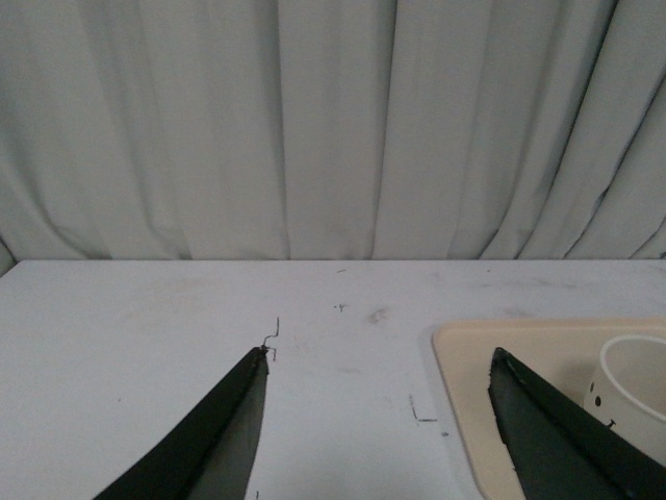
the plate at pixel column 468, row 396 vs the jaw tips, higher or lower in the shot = lower
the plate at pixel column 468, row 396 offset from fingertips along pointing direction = 0.201 meters
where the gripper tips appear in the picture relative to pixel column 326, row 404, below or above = above
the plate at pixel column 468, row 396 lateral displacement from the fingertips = 0.123 meters right
